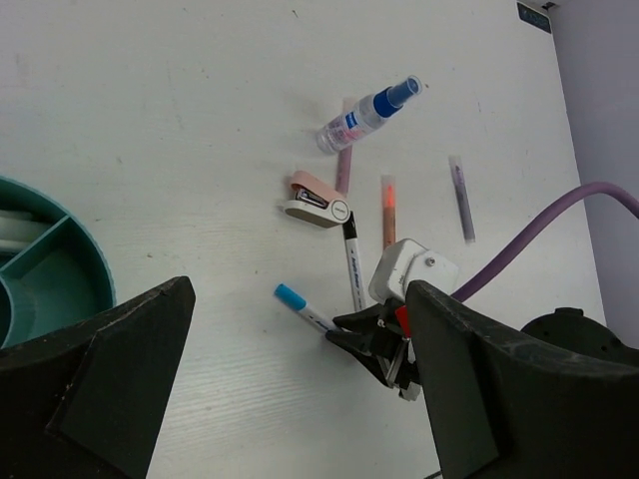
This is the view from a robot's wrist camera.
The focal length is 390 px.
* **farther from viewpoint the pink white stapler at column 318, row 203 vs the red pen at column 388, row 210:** red pen
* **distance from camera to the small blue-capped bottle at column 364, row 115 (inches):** 14.1
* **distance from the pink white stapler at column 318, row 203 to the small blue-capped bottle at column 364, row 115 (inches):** 3.7
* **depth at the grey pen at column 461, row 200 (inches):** 20.8
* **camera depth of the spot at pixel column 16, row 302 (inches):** 7.2
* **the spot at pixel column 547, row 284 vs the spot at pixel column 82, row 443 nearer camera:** spot at pixel column 82, row 443
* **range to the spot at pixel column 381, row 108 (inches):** 13.6
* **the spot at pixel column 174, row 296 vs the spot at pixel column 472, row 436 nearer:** spot at pixel column 472, row 436
